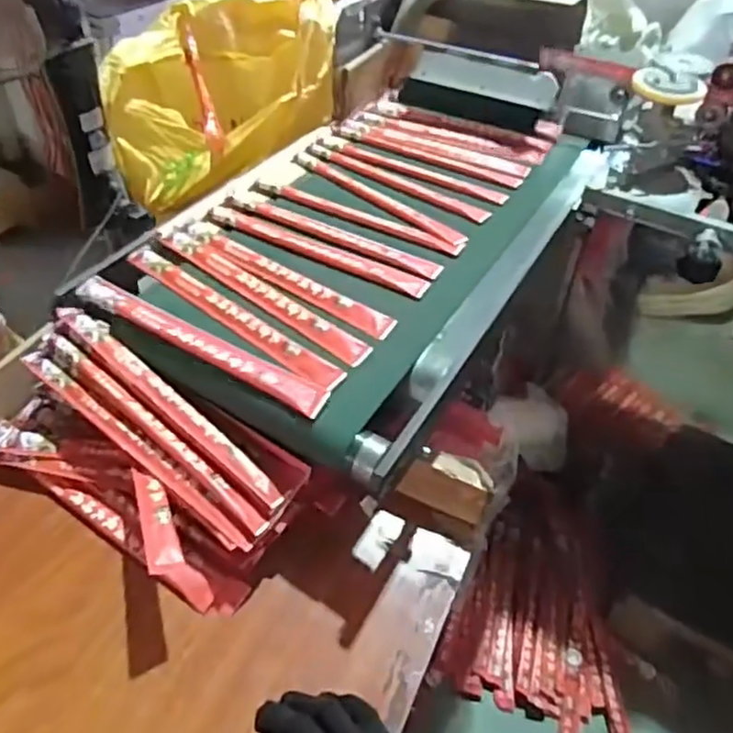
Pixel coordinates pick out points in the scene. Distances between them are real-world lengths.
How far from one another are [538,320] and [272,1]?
0.687 m

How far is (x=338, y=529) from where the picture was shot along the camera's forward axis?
64.6 centimetres

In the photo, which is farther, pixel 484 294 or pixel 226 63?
pixel 226 63

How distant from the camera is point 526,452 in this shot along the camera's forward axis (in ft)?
3.210

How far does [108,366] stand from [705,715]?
973 mm

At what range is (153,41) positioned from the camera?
94.4 cm

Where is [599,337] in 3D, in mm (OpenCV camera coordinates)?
(416, -60, 1170)

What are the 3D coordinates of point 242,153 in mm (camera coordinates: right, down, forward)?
(-185, -320, 915)

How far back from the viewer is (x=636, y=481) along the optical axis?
1.172 meters

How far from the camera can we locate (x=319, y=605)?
23.60 inches

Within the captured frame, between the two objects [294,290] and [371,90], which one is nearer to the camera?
[294,290]

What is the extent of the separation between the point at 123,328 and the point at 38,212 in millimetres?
1237

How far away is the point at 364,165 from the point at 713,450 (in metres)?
0.773

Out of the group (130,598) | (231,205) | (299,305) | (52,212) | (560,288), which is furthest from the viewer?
(52,212)

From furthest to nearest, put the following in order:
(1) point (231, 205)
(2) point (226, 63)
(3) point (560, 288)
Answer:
(2) point (226, 63) > (3) point (560, 288) > (1) point (231, 205)

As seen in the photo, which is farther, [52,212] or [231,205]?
[52,212]

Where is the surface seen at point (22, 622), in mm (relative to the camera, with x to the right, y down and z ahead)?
(-295, 213, 575)

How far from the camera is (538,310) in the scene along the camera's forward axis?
3.156 feet

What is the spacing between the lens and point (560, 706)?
99.1 cm

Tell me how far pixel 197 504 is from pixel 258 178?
45.4cm

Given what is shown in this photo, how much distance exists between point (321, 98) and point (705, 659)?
1.024m

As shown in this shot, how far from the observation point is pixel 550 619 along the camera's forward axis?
1057mm

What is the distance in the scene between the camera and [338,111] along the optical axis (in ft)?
3.193
